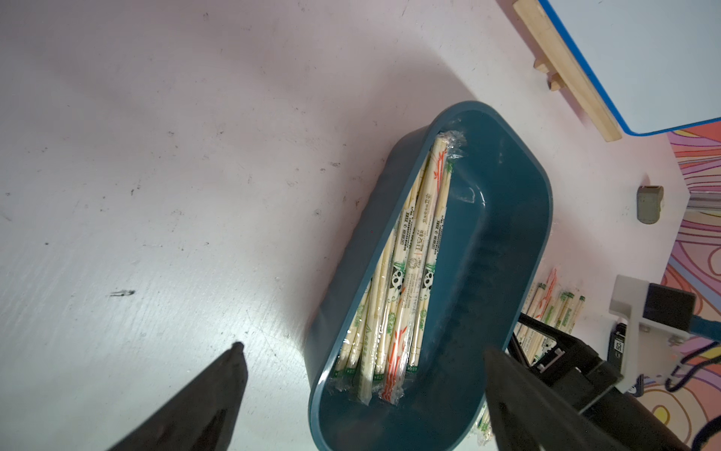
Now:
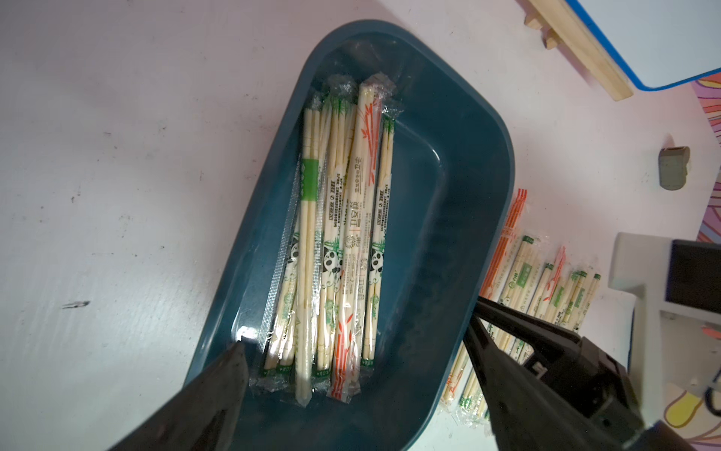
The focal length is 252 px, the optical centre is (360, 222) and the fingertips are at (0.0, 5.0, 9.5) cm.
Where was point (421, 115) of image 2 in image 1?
[475, 161]
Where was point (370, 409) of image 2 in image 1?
[415, 411]
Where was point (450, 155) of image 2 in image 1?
[493, 194]
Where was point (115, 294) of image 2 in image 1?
[158, 285]
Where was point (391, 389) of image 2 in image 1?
[432, 396]
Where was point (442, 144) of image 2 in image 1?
[487, 185]
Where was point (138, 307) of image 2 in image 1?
[180, 300]
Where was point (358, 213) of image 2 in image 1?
[422, 239]
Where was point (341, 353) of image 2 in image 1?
[394, 360]
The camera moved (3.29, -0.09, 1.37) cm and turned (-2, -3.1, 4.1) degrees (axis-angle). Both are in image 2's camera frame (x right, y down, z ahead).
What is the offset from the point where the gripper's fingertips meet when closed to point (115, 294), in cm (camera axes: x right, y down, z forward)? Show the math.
Match in image 1: (158, 285)
Lens distortion: small
With the camera's turn undone = (158, 285) rotated by (2, 3.1, -4.1) degrees = (185, 287)
Disparity in x = 185 - 115 = 70 px
Pixels from centre = 185 - 360 = -175 px
Depth = (focal length · move right - pixels from centre · move ahead) / disparity = (252 · 3.29 - (-175) · 1.37) / 70 = (829.08 - (-239.75)) / 70 = 1068.83 / 70 = 15.3 cm
Right of the camera ≈ -15.0 cm
Down from the camera ≈ 4.1 cm
From the fingertips = (right, down, depth) - fingertips = (-15.0, 4.1, 15.3) - (0.0, 5.0, 9.5) = (-15.0, -0.9, 5.8) cm
Between the fingers? no
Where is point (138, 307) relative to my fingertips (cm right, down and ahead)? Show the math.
Match in image 1: (180, 300)
Lens distortion: small
With the camera's turn undone = (180, 300) rotated by (2, 3.1, -4.1) degrees = (207, 299)
Disparity in x = 207 - 138 = 69 px
Pixels from centre = 207 - 360 = -153 px
Depth = (focal length · move right - pixels from centre · move ahead) / disparity = (252 · 3.29 - (-153) · 1.37) / 69 = (829.08 - (-209.61)) / 69 = 1038.69 / 69 = 15.1 cm
Right of the camera ≈ -13.4 cm
Down from the camera ≈ 4.8 cm
From the fingertips = (right, down, depth) - fingertips = (-13.4, 4.8, 15.1) - (0.0, 5.0, 9.5) = (-13.4, -0.2, 5.6) cm
Between the fingers? no
